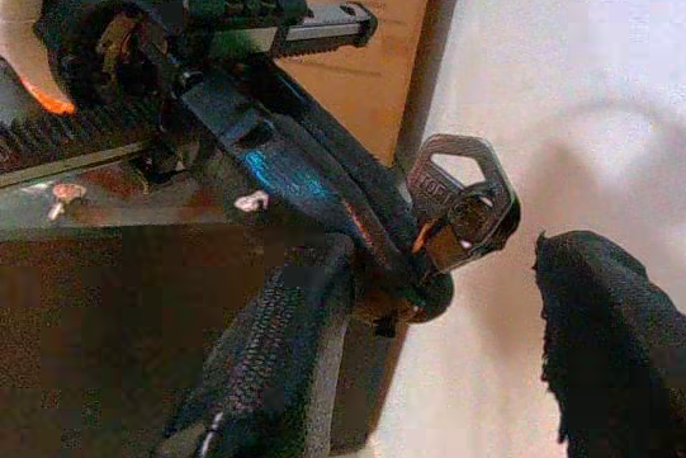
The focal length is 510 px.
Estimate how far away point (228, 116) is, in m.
0.109
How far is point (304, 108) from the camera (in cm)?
12.3
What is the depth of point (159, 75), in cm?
11.3
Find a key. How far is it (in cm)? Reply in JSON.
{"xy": [469, 221], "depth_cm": 9.6}
